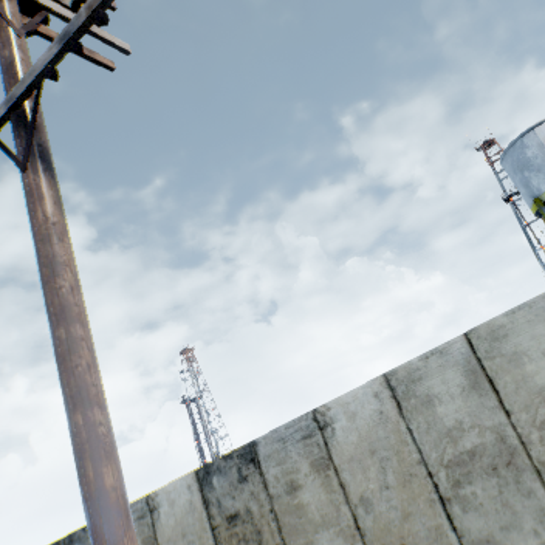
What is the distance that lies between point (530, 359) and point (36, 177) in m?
5.14

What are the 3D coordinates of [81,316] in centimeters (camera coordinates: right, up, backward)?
(-113, -25, -315)

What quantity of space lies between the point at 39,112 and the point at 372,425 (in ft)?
16.9

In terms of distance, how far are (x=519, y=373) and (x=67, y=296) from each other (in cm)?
475

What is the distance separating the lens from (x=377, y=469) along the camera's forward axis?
6.40m

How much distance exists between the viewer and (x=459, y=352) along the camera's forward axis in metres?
5.88

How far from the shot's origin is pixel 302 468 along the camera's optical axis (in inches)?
278

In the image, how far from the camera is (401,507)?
6.16m

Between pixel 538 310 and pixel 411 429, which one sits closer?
pixel 538 310

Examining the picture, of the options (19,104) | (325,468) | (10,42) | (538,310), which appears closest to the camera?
(19,104)

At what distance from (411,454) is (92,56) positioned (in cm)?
574

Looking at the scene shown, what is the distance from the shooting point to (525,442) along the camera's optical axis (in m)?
5.35

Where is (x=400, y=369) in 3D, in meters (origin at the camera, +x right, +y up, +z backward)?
(1.67, -1.23, -6.32)

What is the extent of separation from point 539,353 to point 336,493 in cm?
323

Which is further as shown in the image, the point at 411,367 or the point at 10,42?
the point at 411,367

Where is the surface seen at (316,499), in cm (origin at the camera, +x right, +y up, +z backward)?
(64, -305, -690)

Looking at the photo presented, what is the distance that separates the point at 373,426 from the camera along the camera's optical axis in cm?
648

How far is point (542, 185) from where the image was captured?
2109cm

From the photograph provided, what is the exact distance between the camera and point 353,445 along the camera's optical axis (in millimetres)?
6628

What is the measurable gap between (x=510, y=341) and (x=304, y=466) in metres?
3.33

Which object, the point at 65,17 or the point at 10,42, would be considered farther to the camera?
the point at 65,17

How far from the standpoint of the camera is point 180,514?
8.37 metres

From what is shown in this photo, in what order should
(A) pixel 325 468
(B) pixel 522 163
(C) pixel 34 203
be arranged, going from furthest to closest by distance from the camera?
(B) pixel 522 163
(A) pixel 325 468
(C) pixel 34 203
